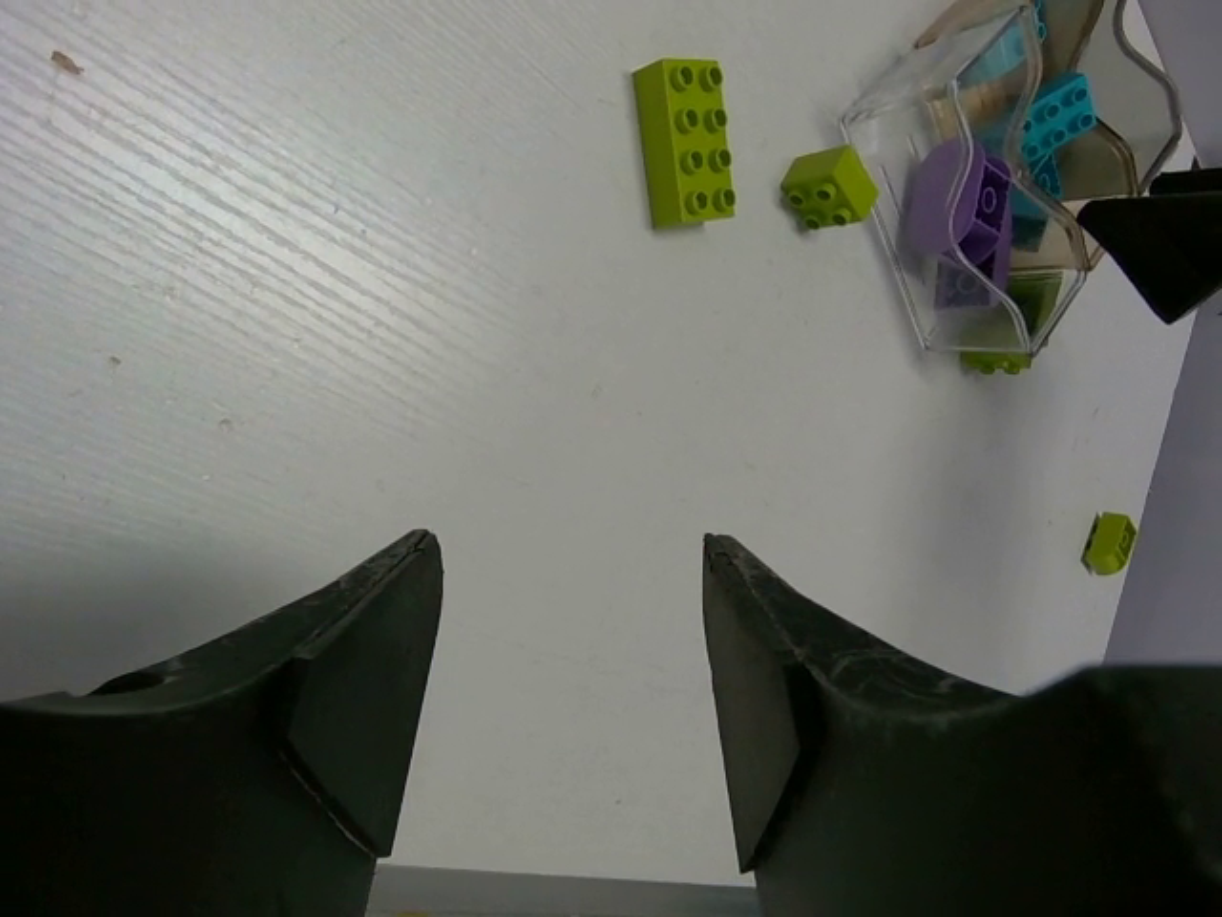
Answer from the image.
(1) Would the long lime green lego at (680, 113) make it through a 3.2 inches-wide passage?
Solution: yep
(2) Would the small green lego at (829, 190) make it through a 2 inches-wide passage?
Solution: yep
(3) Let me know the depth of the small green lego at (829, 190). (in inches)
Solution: 13.7 inches
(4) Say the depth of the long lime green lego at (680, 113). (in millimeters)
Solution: 297 millimeters
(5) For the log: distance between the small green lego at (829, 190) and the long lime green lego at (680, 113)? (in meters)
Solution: 0.091 meters
